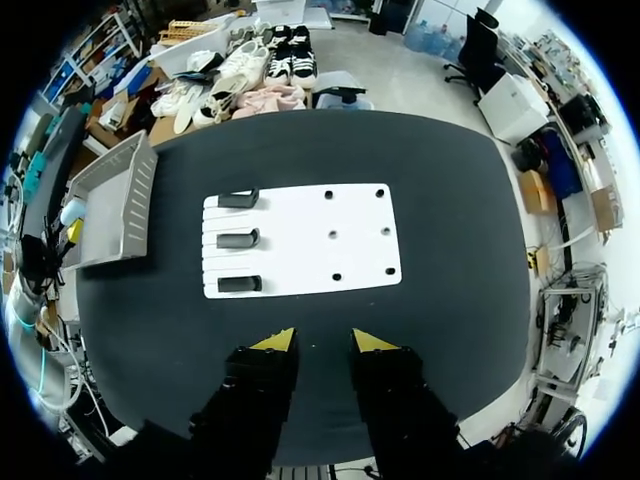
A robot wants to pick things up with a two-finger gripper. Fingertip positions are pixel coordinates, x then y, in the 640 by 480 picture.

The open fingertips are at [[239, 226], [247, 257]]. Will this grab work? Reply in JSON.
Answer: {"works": true}

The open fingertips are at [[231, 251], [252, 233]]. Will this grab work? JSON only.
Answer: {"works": false, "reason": "too_narrow"}

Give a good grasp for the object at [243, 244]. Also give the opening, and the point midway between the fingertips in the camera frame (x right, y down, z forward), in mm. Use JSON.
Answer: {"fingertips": [[241, 228], [242, 256]], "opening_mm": 42, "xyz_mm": [-118, -12, 286]}

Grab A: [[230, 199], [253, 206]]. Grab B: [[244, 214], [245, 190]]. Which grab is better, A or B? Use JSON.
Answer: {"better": "B", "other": "too_narrow"}

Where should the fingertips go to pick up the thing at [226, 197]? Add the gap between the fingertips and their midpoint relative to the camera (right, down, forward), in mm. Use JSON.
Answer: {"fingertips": [[240, 216], [242, 190]], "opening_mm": 42, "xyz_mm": [-124, -72, 293]}

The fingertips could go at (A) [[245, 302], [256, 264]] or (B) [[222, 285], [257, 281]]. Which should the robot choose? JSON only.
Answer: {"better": "A", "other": "finger_hits_object"}

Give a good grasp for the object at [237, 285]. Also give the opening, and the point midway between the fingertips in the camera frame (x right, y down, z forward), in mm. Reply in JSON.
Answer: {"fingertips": [[242, 268], [244, 298]], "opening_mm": 42, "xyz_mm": [-114, 46, 280]}

